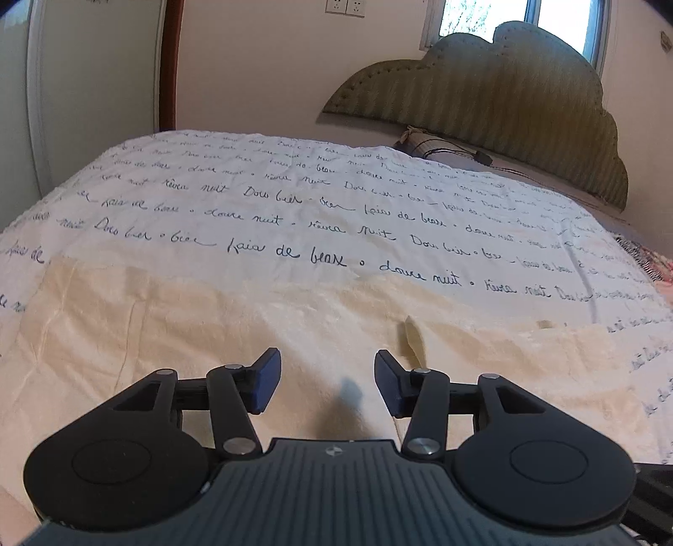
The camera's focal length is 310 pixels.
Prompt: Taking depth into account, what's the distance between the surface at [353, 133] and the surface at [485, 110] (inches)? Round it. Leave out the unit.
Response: 27

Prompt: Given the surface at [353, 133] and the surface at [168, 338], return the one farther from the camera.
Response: surface at [353, 133]

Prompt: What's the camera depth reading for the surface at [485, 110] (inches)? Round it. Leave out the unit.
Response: 48

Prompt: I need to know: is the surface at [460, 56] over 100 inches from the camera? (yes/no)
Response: no

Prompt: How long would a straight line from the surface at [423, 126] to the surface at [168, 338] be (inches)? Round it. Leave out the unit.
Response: 57

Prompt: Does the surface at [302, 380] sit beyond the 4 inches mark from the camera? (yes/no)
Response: yes

